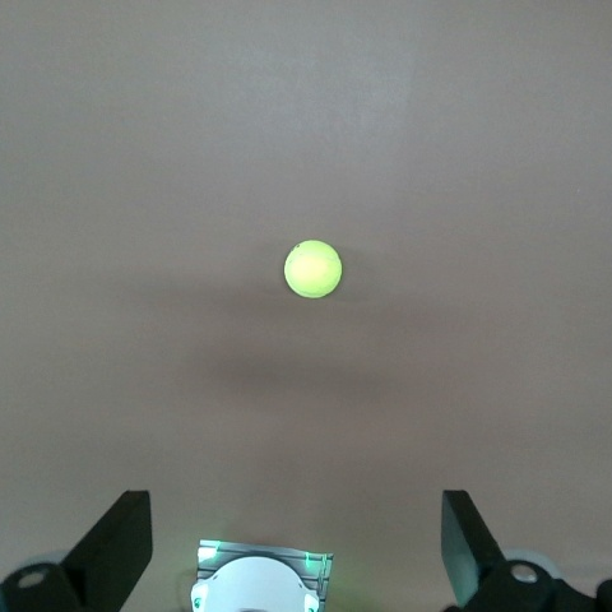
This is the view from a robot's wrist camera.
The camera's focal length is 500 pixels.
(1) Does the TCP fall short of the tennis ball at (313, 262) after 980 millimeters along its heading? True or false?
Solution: false
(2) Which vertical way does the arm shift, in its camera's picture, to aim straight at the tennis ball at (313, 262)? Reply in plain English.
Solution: Needs to go up.
